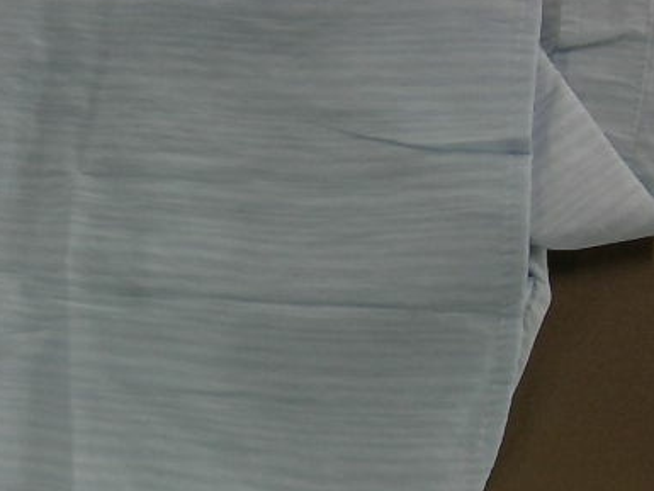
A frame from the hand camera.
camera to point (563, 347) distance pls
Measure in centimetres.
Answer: approximately 25.8 centimetres
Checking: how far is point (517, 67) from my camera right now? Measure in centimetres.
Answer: approximately 26.9 centimetres
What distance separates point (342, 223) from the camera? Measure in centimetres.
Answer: approximately 26.9 centimetres
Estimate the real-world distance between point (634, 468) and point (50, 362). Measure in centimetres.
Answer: approximately 19.7 centimetres
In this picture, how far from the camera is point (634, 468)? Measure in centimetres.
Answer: approximately 25.0 centimetres
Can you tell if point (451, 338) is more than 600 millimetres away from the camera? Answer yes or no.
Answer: no
